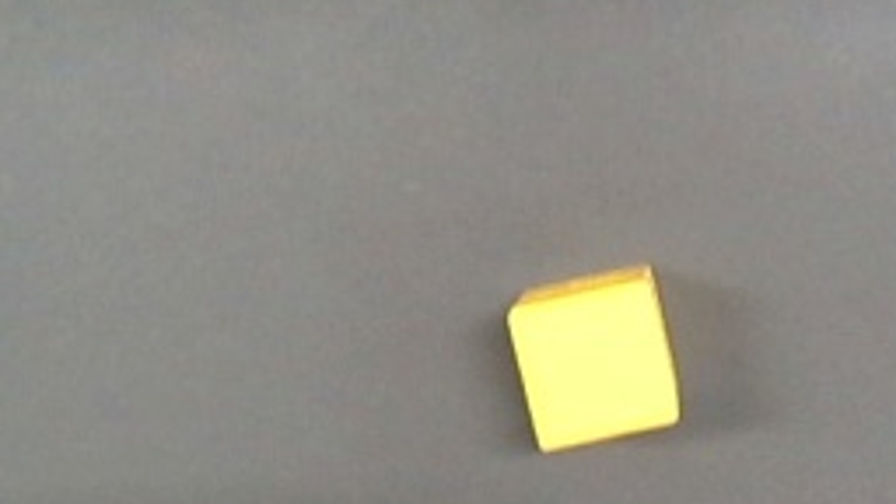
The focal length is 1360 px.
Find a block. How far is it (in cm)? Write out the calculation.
Location: (589, 337)
Opposite edges: (578, 282), (612, 436)
Apparent span = √((612 − 578)² + (436 − 282)²) = 158 px
Actual span ≈ 5.4 cm
Depth = focal length × actual span ÷ apparent span = 1360 × 5.4 ÷ 158 = 46.5 cm
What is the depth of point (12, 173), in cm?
50.7
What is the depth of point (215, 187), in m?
0.506
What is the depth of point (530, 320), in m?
0.455
